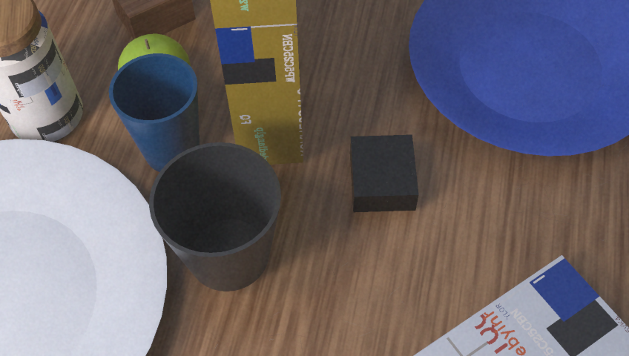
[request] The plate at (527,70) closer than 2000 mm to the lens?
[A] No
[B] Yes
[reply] B
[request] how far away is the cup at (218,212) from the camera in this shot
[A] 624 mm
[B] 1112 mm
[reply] A
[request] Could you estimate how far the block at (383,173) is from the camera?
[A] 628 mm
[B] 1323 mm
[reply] A
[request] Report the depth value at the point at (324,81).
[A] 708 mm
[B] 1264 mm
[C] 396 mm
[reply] A
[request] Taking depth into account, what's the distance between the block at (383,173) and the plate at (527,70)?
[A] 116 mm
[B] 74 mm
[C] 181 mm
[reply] C
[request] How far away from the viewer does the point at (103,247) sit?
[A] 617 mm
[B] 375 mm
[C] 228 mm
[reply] A
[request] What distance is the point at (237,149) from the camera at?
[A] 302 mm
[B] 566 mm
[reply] B
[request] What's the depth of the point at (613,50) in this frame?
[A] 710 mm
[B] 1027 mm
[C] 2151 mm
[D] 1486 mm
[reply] A
